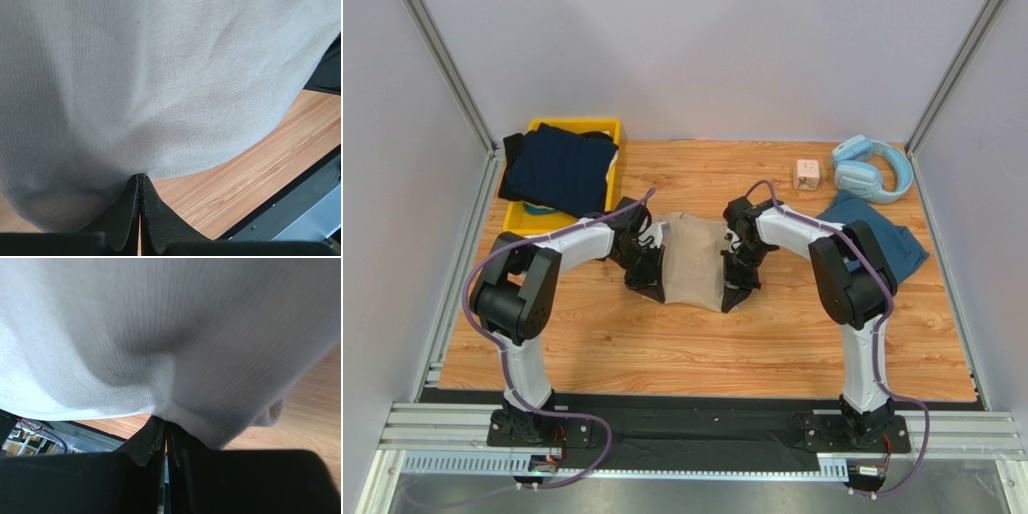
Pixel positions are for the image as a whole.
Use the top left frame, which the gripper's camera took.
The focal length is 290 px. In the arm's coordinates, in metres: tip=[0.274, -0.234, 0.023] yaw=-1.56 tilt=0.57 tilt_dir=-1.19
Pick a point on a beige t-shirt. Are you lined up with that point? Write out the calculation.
Beige t-shirt: pixel (121, 84)
Where the gripper would land: (133, 173)
Offset right in the picture ≈ -0.005 m
Offset up in the picture ≈ 0.055 m
Picture right, in the arm's axes = (cos(yaw), sin(yaw)) = (cos(-1.56), sin(-1.56)) = (0.011, -1.000)
Picture up, in the arm's axes = (-sin(yaw), cos(yaw)) = (1.000, 0.011)
Move = offset right · picture right + offset up · picture up = -0.005 · (0.011, -1.000) + 0.055 · (1.000, 0.011) = (0.055, 0.006) m
New position = tip + move = (0.274, -0.234) + (0.055, 0.006) = (0.329, -0.228) m
Length of the move = √(0.055² + 0.006²) = 0.055 m
Lined up (within 0.02 m)? 0.055 ≥ 0.02, so no
